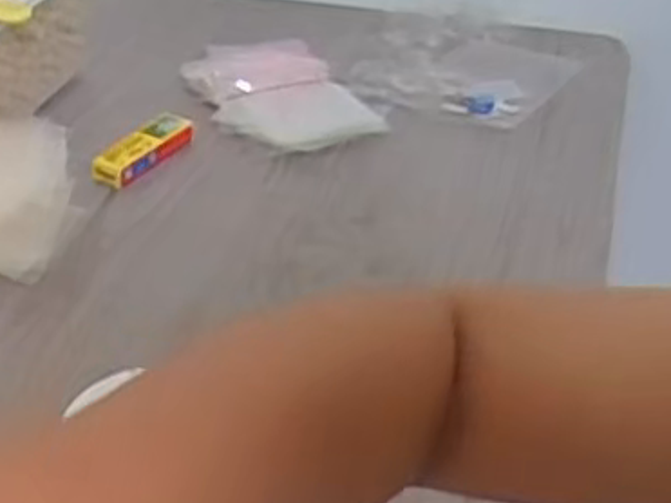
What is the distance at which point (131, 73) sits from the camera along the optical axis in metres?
0.91

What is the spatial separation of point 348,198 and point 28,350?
26.5 cm

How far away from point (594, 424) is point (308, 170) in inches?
18.38

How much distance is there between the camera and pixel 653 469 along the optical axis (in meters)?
0.33

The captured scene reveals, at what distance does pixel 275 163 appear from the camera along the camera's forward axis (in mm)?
783

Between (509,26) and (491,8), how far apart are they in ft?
0.08

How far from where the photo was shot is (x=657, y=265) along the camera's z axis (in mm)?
1190

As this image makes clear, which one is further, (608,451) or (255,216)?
(255,216)

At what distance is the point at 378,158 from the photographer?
2.665 feet

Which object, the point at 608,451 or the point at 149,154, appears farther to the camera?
the point at 149,154

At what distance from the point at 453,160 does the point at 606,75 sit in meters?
0.21

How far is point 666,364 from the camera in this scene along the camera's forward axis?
328 millimetres

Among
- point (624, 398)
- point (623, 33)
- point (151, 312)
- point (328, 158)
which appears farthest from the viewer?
point (623, 33)

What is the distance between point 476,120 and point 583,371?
1.782ft

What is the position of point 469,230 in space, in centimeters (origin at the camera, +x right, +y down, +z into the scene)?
(9.0, -1.4, 76.7)

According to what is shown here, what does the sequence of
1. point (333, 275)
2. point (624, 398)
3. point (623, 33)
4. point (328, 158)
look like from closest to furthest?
point (624, 398), point (333, 275), point (328, 158), point (623, 33)

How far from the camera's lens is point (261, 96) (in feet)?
2.74

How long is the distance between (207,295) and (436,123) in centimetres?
27.7

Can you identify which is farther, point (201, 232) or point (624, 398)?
point (201, 232)

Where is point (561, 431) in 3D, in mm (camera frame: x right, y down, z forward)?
(67, 53, 339)

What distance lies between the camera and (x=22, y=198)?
641mm

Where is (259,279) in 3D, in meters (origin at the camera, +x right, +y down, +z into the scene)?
(-0.046, 0.017, 0.674)

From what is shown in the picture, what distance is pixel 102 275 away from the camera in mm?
664
